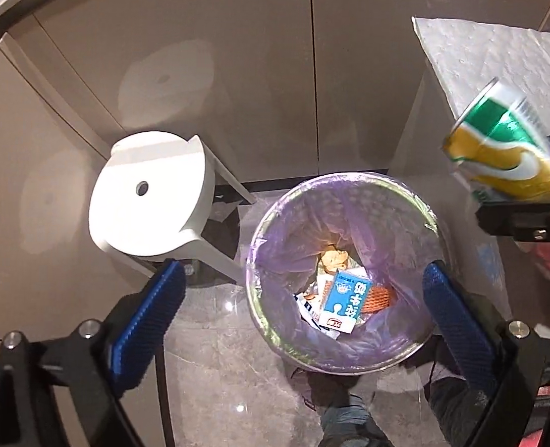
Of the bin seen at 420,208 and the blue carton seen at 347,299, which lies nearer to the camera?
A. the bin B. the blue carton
A.
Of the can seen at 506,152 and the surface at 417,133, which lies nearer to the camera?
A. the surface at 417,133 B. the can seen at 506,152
B.
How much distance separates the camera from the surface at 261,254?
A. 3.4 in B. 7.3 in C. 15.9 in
C.
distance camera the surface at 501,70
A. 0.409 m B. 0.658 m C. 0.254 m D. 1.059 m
C.
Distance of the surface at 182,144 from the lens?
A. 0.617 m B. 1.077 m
A.
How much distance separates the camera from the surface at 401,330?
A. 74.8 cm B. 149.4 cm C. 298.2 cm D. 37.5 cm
D.
